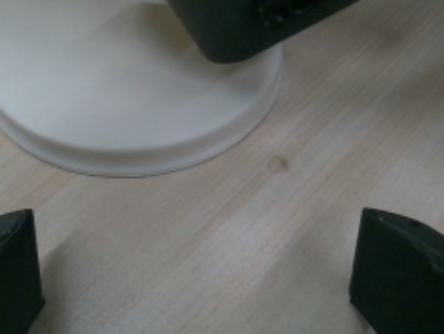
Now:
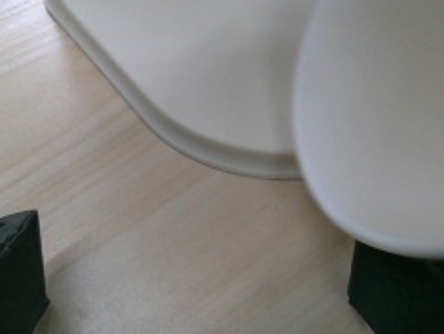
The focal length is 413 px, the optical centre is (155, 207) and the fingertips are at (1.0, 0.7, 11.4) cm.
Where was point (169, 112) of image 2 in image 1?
[30, 127]
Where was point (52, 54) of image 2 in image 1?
out of view
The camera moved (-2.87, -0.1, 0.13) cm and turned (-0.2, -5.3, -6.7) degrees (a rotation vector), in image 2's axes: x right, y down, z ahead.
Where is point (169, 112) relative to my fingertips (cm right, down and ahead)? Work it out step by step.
Match in image 1: (30, 127)
Lens distortion: small
Without the rotation = (30, 127) rotated by (0.2, 5.3, 6.7) degrees = (80, 116)
Disparity in x = 80 - 169 = -89 px
Pixels from centre = 80 - 155 = -75 px
Depth = (focal length * move right - pixels from centre * move ahead) / disparity = (413 * (-2.87) - (-75) * 0.13) / (-89) = (-1185.31 - (-9.75)) / (-89) = -1175.56 / (-89) = 13.2 cm
Right of the camera = (x - centre x) * depth / focal length = (169 - 155) * 13.2 / 413 = 0.4 cm
Down from the camera = (y - centre y) * depth / focal length = (112 - 207) * 13.2 / 413 = -3.0 cm
Offset = (right, down, depth) - fingertips = (0.4, -3.0, 13.2) - (1.0, 0.7, 11.4) = (-0.6, -3.7, 1.8) cm
Is that point where the fingertips would close? no
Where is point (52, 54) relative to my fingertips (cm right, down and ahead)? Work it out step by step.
Match in image 1: out of view, so can't triangulate
Depth ≈ 15.1 cm
Right of the camera = (x - centre x) * depth / focal length = (52 - 155) * 15.1 / 413 = -3.8 cm
Down from the camera = (y - centre y) * depth / focal length = (54 - 207) * 15.1 / 413 = -5.6 cm
Offset = (right, down, depth) - fingertips = (-3.8, -5.6, 15.1) - (1.0, 0.7, 11.4) = (-4.8, -6.3, 3.7) cm
Is that point where the fingertips would close? no
